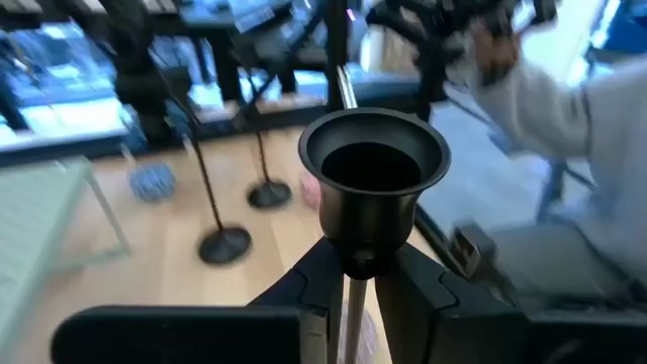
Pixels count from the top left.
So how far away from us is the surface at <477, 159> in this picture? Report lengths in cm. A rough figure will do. 225 cm
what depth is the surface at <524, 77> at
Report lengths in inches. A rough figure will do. 24 in
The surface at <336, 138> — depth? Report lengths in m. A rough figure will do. 0.09 m
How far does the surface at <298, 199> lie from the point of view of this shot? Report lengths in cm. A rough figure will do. 51 cm
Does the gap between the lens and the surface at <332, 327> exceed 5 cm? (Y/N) Y
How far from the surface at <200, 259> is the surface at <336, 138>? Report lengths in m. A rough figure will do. 0.38 m
